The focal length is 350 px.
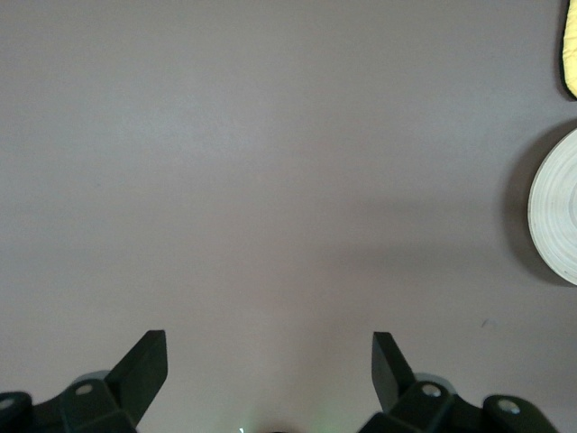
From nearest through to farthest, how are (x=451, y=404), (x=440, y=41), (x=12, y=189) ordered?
(x=451, y=404) < (x=440, y=41) < (x=12, y=189)

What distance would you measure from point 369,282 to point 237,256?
245mm

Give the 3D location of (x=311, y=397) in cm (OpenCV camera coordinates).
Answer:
(3.9, 34.8, 68.3)

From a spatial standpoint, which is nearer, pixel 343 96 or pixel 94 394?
pixel 94 394

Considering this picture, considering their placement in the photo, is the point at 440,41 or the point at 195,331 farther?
the point at 195,331

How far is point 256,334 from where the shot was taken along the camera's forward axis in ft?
2.18

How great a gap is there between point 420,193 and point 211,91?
0.40 meters

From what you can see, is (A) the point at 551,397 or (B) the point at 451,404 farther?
(A) the point at 551,397

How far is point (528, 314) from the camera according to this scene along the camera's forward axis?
643mm

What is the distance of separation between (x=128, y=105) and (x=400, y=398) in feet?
2.08

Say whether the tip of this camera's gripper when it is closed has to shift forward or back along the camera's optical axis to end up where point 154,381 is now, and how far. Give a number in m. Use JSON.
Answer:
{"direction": "back", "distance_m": 0.024}

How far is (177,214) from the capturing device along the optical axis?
628 mm

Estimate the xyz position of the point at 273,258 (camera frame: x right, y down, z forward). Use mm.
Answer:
(-32, 69, 637)

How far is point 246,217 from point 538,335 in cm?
58.6

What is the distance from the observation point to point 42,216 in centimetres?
63.6

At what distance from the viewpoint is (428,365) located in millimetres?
665

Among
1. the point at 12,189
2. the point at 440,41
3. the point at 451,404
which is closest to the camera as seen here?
the point at 451,404

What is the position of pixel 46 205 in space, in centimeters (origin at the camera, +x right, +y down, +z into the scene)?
(-44.7, -2.8, 63.2)

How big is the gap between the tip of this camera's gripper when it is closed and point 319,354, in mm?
543

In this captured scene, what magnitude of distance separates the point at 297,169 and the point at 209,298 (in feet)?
0.95

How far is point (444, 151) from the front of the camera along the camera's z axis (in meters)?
0.60

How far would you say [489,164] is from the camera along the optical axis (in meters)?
0.60

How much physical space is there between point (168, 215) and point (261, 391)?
1.271ft

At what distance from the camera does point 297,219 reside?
62.3cm

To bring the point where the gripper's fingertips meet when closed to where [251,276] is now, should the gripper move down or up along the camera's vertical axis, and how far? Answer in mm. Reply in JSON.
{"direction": "down", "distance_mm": 41}

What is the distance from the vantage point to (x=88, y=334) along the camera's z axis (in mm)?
673

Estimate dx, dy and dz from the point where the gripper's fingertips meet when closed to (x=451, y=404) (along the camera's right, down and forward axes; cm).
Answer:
(5.7, -0.8, -6.3)
